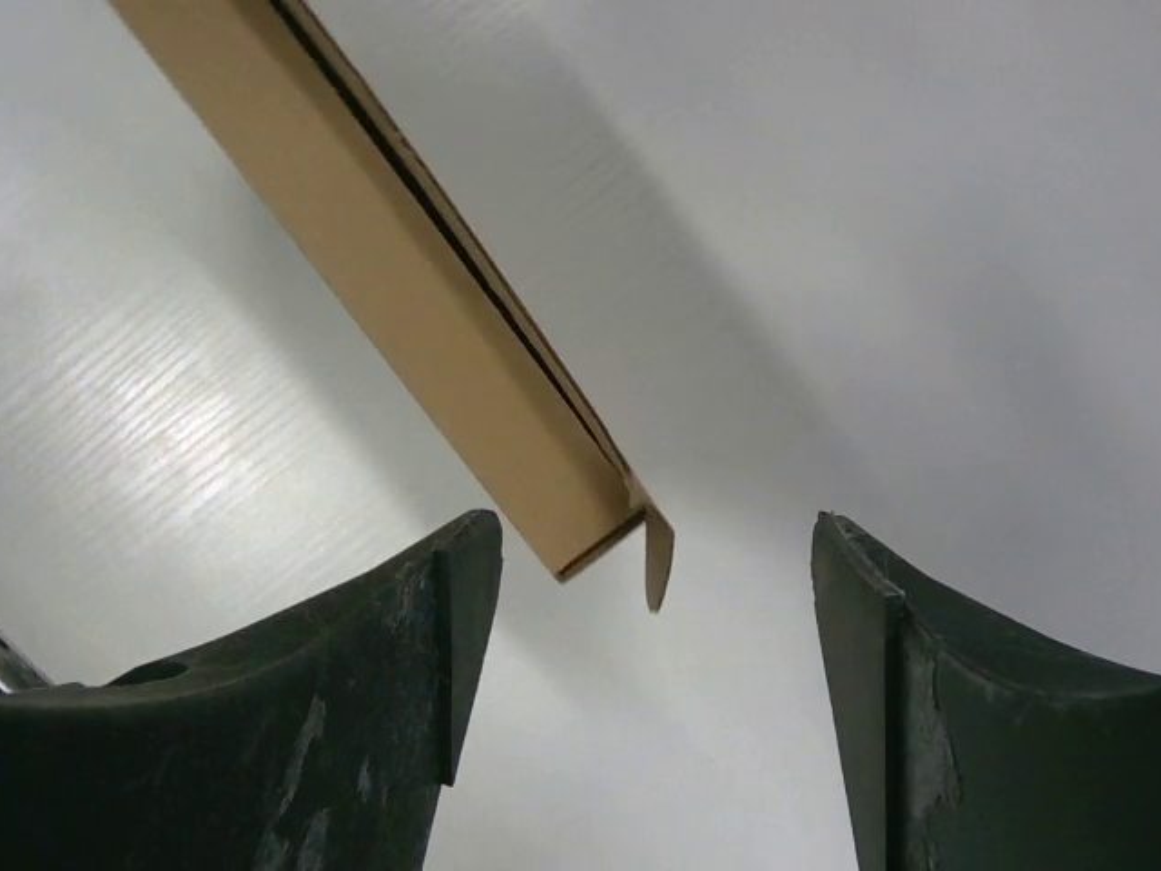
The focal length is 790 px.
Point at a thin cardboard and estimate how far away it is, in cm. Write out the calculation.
Location: (256, 68)
Edges: (359, 324), (473, 236)
Span in pixels = √((473 − 359)² + (324 − 236)²) = 144 px
True span ≈ 3.4 cm
Depth = focal length × true span ÷ span in pixels = 790 × 3.4 ÷ 144 = 18.7 cm
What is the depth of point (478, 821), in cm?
33.6
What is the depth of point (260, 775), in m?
0.065
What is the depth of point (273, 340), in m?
0.307
